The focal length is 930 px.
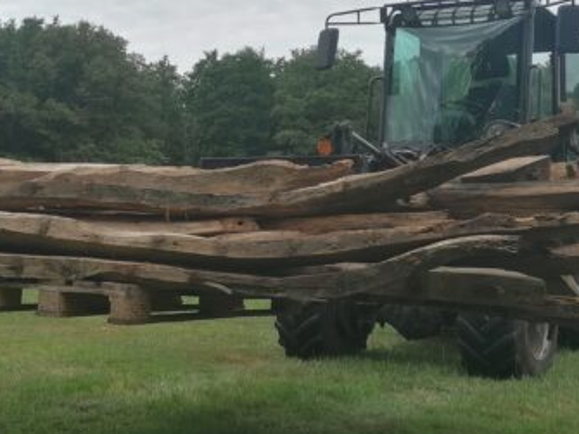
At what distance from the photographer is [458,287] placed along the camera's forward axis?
4072mm

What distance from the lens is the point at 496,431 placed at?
18.9ft

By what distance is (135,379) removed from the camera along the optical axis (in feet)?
23.9

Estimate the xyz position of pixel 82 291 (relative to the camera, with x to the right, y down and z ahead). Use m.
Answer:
(-0.96, 0.34, 4.32)

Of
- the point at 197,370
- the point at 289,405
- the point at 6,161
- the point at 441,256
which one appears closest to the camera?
the point at 441,256

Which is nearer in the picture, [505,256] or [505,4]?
[505,256]

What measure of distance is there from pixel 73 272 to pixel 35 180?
637 mm

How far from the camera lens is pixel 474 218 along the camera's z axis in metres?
4.00

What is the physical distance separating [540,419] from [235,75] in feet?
188

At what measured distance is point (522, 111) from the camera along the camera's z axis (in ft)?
25.1

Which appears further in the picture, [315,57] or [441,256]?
[315,57]

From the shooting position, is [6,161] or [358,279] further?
[6,161]

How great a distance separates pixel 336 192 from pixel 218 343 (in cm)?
563

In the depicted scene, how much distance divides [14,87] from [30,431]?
50.0 m

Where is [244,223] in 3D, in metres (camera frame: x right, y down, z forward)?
(-0.21, 0.03, 4.39)

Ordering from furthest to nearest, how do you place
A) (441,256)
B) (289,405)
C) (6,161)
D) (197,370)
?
(197,370) > (289,405) > (6,161) > (441,256)

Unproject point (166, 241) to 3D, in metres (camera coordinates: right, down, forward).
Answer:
(-0.55, 0.10, 4.14)

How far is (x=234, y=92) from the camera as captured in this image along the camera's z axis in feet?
203

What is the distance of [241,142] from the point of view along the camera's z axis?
2354 inches

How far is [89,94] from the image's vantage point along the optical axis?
51090 millimetres

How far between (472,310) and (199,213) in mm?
1428

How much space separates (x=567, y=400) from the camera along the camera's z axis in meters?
6.68

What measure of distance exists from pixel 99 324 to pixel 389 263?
24.2 feet
